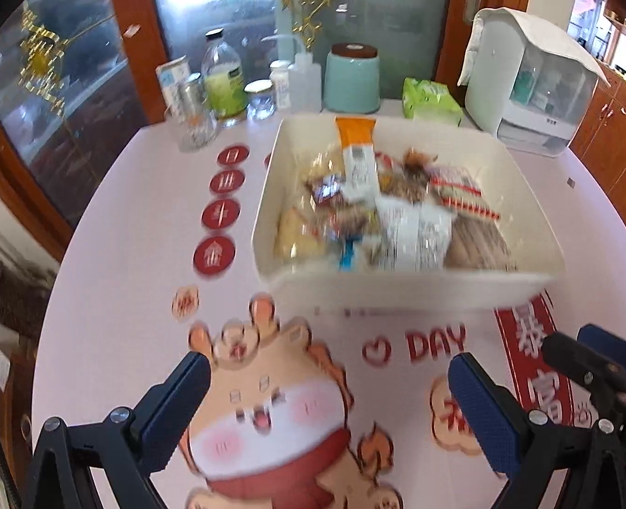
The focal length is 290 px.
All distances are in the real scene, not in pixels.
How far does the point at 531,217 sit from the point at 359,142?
23.3cm

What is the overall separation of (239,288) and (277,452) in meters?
0.176

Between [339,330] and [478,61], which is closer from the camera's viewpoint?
[339,330]

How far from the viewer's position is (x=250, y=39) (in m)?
0.455

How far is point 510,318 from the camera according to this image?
27.0 centimetres

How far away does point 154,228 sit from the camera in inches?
14.47

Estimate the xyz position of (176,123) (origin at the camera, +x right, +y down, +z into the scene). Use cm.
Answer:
(-26.9, -26.0, 47.2)

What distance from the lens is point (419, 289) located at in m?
0.232

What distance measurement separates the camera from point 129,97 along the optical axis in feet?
4.454

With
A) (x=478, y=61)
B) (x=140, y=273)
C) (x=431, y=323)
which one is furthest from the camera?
(x=478, y=61)

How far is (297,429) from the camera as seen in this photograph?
22.3cm

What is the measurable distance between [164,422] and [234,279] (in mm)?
251

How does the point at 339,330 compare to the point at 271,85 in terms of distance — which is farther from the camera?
the point at 271,85

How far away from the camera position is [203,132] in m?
0.480

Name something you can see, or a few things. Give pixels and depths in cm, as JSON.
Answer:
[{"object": "white covered box", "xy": [532, 85], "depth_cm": 36.0}, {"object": "green tissue pack", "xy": [430, 98], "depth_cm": 43.7}, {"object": "white bin", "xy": [402, 291], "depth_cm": 23.8}, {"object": "teal canister", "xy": [352, 78], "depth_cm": 44.5}, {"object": "orange-topped packet", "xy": [357, 154], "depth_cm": 33.3}]

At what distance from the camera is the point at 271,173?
289 millimetres

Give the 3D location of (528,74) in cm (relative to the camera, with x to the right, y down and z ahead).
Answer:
(41.4, -36.8, 35.3)

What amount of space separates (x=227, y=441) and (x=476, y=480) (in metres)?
0.247
